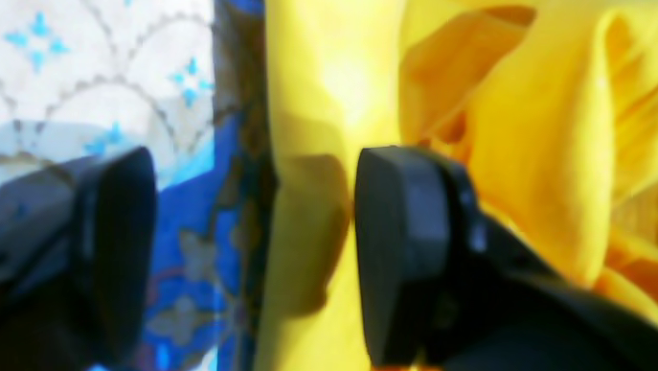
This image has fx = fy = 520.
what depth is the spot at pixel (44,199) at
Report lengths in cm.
It's about 11.1cm away.
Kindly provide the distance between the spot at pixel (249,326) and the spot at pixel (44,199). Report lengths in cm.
6.8cm or so.
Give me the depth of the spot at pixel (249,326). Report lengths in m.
Around 0.151m.
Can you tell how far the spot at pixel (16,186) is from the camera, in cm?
It's about 10.7cm away.
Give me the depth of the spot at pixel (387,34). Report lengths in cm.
Estimated at 14.9cm.
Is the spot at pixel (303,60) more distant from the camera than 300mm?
no
